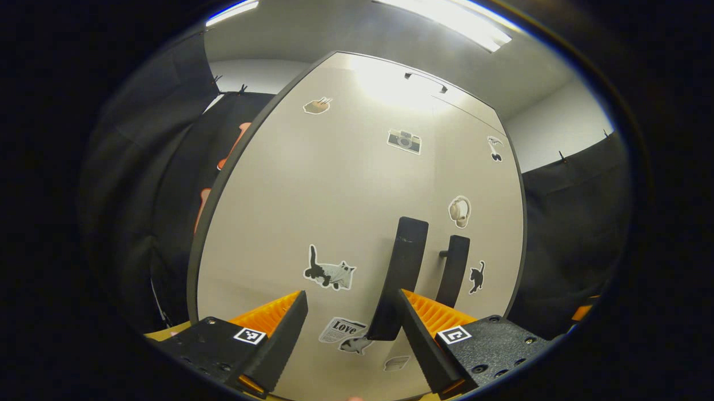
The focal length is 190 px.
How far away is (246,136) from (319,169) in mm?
120

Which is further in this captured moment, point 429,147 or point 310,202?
point 429,147

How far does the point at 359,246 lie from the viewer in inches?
7.17

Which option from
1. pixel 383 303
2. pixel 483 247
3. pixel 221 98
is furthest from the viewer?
pixel 221 98

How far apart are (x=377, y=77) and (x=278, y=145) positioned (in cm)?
28.5

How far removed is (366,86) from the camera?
281 millimetres

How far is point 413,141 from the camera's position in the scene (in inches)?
9.66

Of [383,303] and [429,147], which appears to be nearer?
[383,303]

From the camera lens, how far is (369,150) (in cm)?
22.5

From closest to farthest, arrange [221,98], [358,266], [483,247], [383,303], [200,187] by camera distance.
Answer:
[383,303] → [358,266] → [483,247] → [200,187] → [221,98]

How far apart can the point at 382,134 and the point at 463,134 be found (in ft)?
0.58

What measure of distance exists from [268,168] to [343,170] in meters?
0.09

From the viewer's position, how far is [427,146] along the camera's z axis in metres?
0.25

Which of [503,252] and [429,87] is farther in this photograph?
[429,87]

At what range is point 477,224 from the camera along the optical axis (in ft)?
0.72

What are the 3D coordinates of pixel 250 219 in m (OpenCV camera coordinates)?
(-0.113, 0.022, 0.170)

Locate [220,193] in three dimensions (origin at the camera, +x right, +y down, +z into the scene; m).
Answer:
(-0.158, -0.010, 0.170)

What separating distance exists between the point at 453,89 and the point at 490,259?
0.48m

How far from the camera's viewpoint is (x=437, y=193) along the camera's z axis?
22.3 centimetres

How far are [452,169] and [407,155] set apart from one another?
0.248 feet

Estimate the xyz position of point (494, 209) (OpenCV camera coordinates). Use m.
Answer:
(0.223, 0.015, 0.236)

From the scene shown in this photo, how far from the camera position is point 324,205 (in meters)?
0.19

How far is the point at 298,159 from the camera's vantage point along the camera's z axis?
203mm
